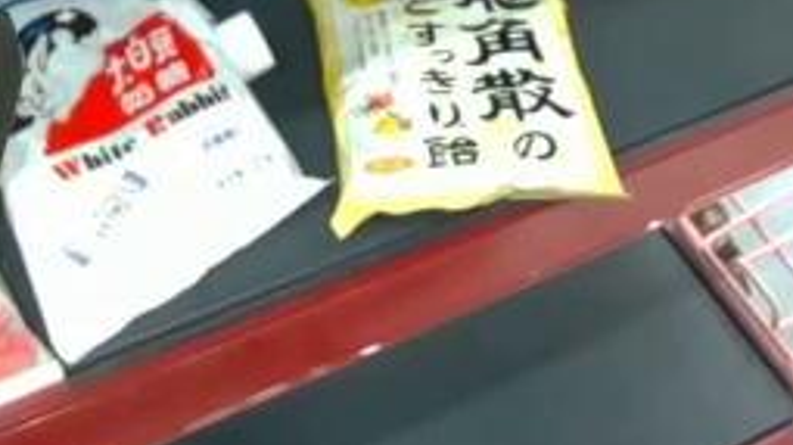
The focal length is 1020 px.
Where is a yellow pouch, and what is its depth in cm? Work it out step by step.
Pixel: (464, 126)
Endpoints: (329, 88), (572, 52)
Apparent size = sqrt((572 - 329)^2 + (88 - 52)^2) = 246 px
Real size ≈ 12.1 cm
Distance = focal length * real size / apparent size = 1020 * 12.1 / 246 = 50.2 cm
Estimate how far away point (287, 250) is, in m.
0.449
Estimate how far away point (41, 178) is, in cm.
43.7
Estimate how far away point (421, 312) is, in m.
0.468
